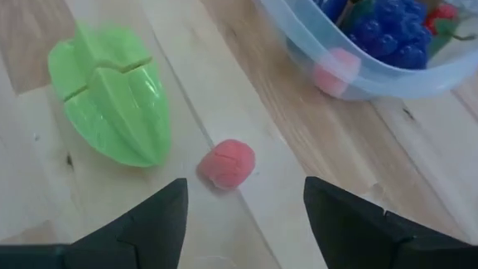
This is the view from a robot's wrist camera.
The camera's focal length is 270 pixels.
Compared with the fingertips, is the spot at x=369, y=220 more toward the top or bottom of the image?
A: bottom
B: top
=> A: bottom
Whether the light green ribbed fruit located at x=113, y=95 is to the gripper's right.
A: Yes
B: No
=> B: No
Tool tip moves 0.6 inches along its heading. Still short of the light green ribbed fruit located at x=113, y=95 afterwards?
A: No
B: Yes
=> B: Yes
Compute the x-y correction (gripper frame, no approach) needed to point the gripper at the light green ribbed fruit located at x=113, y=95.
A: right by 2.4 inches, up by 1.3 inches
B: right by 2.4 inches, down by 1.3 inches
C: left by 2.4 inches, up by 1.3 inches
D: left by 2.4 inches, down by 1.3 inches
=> C: left by 2.4 inches, up by 1.3 inches
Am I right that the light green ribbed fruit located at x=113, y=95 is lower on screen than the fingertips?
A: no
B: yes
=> A: no
